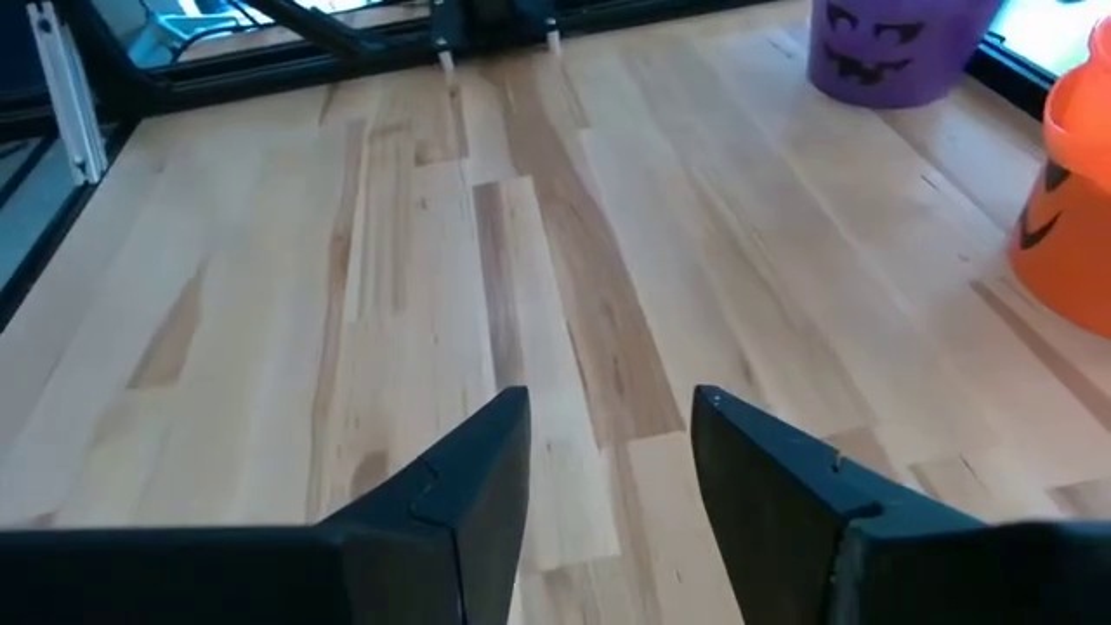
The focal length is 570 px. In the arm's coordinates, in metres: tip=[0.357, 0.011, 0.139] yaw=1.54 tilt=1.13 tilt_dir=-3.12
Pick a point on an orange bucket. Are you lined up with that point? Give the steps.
Orange bucket: pixel (1059, 249)
Going straight down, the gripper lands: below the picture
Offset right in the picture ≈ 0.219 m
Offset up in the picture ≈ 0.152 m
Picture right, in the arm's axes = (cos(yaw), sin(yaw)) = (cos(1.54), sin(1.54)) = (0.031, 1.000)
Picture up, in the arm's axes = (-sin(yaw), cos(yaw)) = (-1.000, 0.031)
Move = offset right × picture right + offset up × picture up = 0.219 × (0.031, 1.000) + 0.152 × (-1.000, 0.031) = (-0.145, 0.224) m
Goal = tip + move = (0.357, 0.011) + (-0.145, 0.224) = (0.212, 0.235) m
Length of the move = √((-0.145)² + 0.224²) = 0.267 m
Lined up (within 0.02 m)? 0.267 ≥ 0.02, so no
